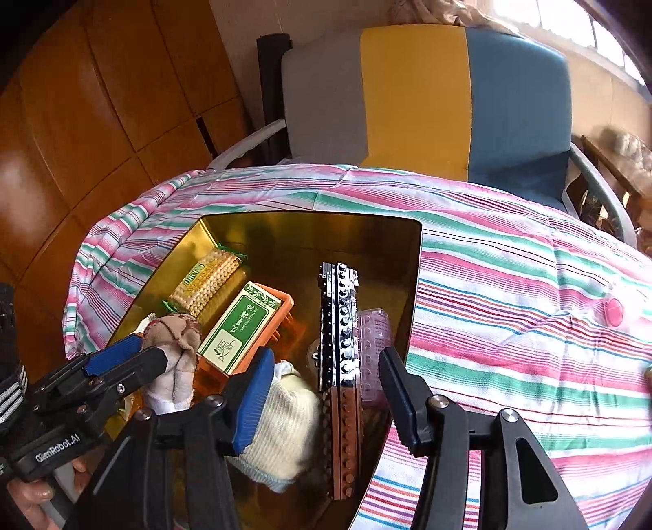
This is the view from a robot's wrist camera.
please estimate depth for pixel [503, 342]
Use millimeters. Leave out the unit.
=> 168
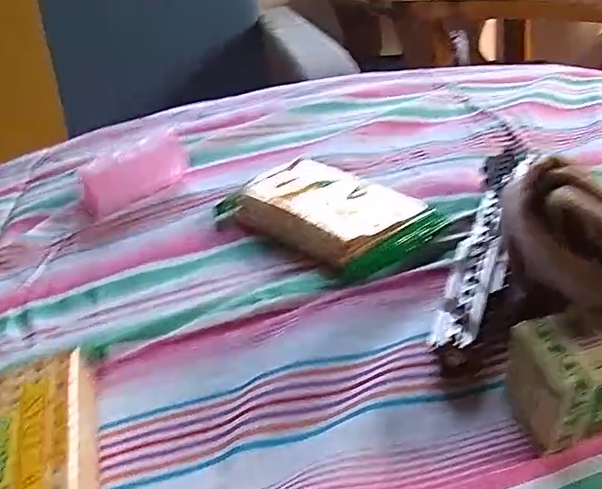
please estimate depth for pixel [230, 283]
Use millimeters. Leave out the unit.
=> 251
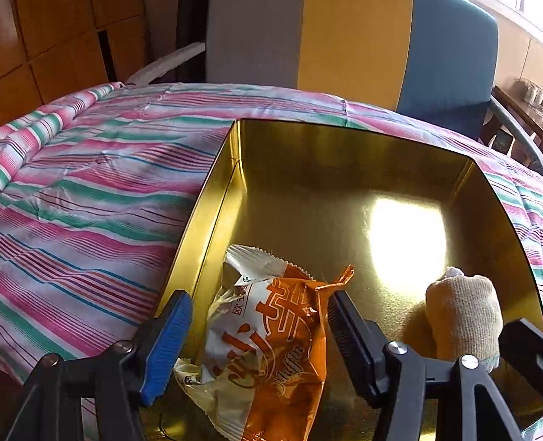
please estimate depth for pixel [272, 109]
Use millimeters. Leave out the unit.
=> 375
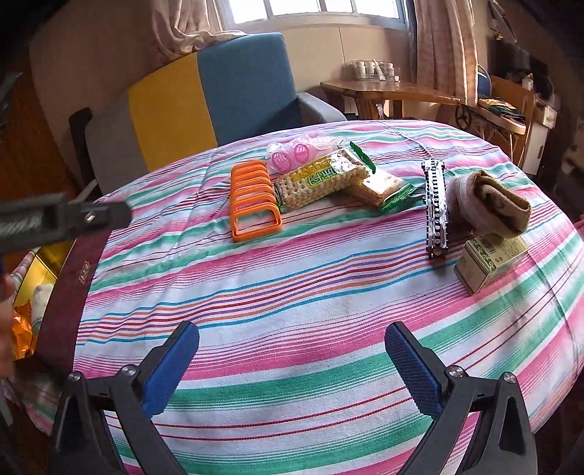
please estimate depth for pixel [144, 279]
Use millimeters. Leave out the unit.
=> 195
